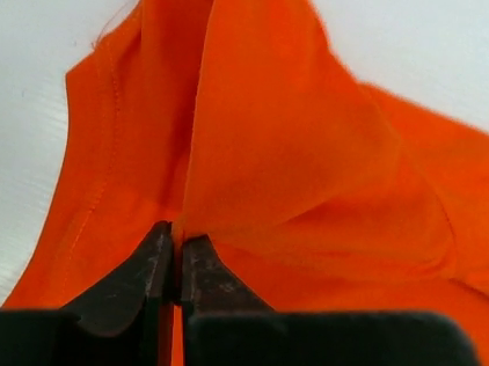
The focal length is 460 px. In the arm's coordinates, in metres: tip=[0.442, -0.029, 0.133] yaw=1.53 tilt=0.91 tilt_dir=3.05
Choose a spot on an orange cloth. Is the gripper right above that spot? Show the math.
Orange cloth: pixel (221, 123)
Where the gripper would land: (178, 215)
Offset right in the image ≈ 0.017 m
Offset up in the image ≈ 0.042 m
Image right, in the arm's axes = (cos(yaw), sin(yaw)) = (cos(1.53), sin(1.53)) = (0.041, 0.999)
Image up, in the arm's axes = (-sin(yaw), cos(yaw)) = (-0.999, 0.041)
Move = offset right × image right + offset up × image up = 0.017 × (0.041, 0.999) + 0.042 × (-0.999, 0.041) = (-0.041, 0.019) m
New position = tip + move = (0.442, -0.029) + (-0.041, 0.019) = (0.401, -0.010) m
Distance to move = √((-0.041)² + 0.019²) = 0.045 m
Lined up (within 0.02 m)? 0.045 ≥ 0.02, so no
